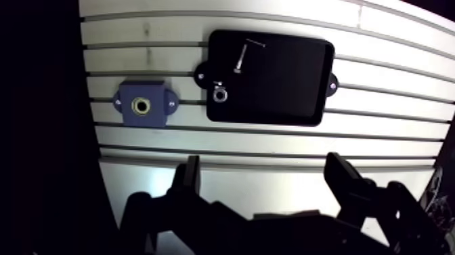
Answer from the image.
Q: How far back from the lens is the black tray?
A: Roughly 41.0cm.
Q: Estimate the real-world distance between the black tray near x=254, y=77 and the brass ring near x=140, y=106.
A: Roughly 19.4cm.
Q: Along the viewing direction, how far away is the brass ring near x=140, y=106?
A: Roughly 42.3cm.
